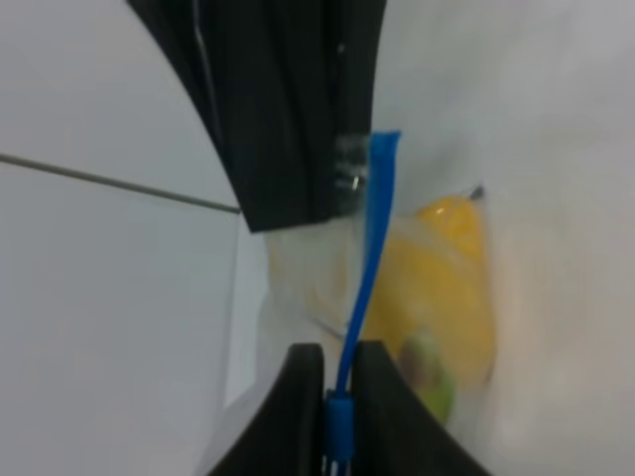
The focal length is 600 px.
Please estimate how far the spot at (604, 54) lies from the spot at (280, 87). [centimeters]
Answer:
Approx. 22.1 cm.
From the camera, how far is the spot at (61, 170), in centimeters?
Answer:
Approx. 49.1 cm.
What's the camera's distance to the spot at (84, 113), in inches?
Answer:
Approx. 20.0 in.
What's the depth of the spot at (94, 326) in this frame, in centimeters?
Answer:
Approx. 49.0 cm.
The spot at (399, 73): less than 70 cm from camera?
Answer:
Yes.
